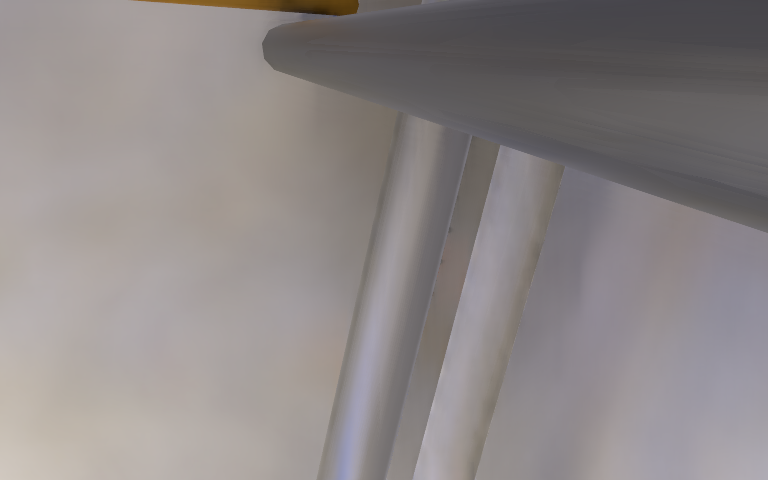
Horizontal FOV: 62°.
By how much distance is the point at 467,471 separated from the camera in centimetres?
69.8

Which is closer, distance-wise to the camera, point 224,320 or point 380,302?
point 380,302

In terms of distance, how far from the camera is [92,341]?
103.9 cm

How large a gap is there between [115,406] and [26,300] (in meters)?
0.234

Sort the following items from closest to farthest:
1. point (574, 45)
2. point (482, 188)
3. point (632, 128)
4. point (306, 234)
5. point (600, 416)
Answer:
1. point (632, 128)
2. point (574, 45)
3. point (600, 416)
4. point (306, 234)
5. point (482, 188)

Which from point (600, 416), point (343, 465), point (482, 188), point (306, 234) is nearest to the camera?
point (600, 416)

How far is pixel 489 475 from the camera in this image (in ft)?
3.625

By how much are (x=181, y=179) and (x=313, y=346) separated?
38.1cm

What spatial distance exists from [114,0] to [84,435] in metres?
0.710

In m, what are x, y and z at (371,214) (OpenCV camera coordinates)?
(-0.022, -0.045, 1.117)

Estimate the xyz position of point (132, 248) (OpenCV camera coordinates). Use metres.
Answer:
(-0.402, 0.014, 1.014)

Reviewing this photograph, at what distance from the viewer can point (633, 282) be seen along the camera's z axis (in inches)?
32.96

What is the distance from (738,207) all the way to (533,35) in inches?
3.96

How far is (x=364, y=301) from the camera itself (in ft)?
3.013

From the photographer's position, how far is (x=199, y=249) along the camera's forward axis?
3.431ft

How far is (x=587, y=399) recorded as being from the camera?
2.928 ft

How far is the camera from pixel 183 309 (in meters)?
1.068

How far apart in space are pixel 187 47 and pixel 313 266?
16.13 inches

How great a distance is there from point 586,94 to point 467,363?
506 mm

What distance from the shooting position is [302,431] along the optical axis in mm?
1207

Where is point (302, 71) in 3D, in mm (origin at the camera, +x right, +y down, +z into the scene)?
(-86, -178, 671)

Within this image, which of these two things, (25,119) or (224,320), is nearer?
(25,119)
